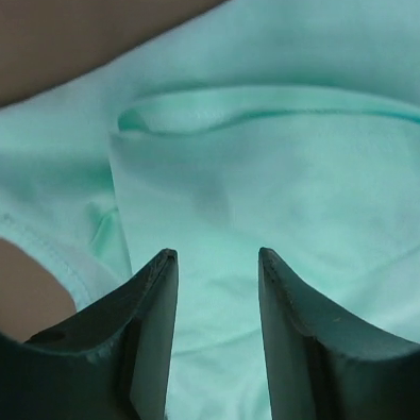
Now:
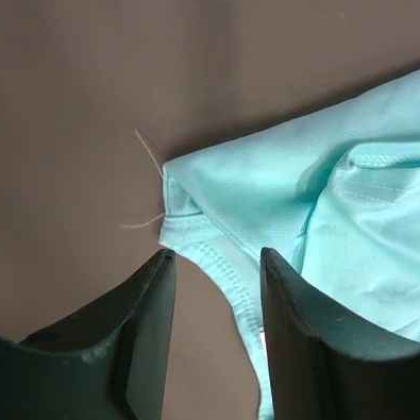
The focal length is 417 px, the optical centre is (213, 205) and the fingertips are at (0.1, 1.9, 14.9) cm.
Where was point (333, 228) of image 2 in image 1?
[143, 200]
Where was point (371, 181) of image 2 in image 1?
[164, 142]
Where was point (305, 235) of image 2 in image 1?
[117, 211]
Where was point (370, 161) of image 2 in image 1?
[157, 118]
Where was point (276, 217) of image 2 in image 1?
[63, 191]
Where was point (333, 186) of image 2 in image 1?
[122, 150]
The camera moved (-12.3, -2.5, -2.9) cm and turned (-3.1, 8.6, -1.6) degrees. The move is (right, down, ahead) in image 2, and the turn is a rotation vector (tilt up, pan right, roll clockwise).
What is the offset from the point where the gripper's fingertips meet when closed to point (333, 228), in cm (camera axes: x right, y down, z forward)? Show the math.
Match in image 1: (143, 200)
Lens distortion: small
Corrected for the turn = (143, 200) rotated by (3.1, -8.6, 1.6) degrees = (77, 174)
Parallax in x = 77 - 333 = -256 px
Pixels from centre = 77 - 213 = -136 px
Depth = (focal length * move right - pixels from centre * move ahead) / parallax = (417 * (-12.3) - (-136) * (-2.9)) / (-256) = (-5129.1 - 394.4) / (-256) = -5523.5 / (-256) = 21.6 cm
Right of the camera = (x - centre x) * depth / focal length = (333 - 213) * 21.6 / 417 = 6.2 cm
Down from the camera = (y - centre y) * depth / focal length = (228 - 205) * 21.6 / 417 = 1.2 cm
Offset = (right, down, depth) - fingertips = (6.2, 1.2, 21.6) - (0.1, 1.9, 14.9) = (6.1, -0.7, 6.7) cm
Between the fingers? no
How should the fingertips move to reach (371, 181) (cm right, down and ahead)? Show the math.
Match in image 1: (164, 142)
Lens distortion: small
Corrected for the turn = (164, 142) rotated by (3.1, -8.6, 1.6) degrees = (100, 114)
Parallax in x = 100 - 371 = -271 px
Pixels from centre = 100 - 213 = -113 px
Depth = (focal length * move right - pixels from centre * move ahead) / parallax = (417 * (-12.3) - (-113) * (-2.9)) / (-271) = (-5129.1 - 327.7) / (-271) = -5456.8 / (-271) = 20.1 cm
Right of the camera = (x - centre x) * depth / focal length = (371 - 213) * 20.1 / 417 = 7.6 cm
Down from the camera = (y - centre y) * depth / focal length = (181 - 205) * 20.1 / 417 = -1.2 cm
Offset = (right, down, depth) - fingertips = (7.6, -1.2, 20.1) - (0.1, 1.9, 14.9) = (7.5, -3.1, 5.2) cm
Between the fingers? no
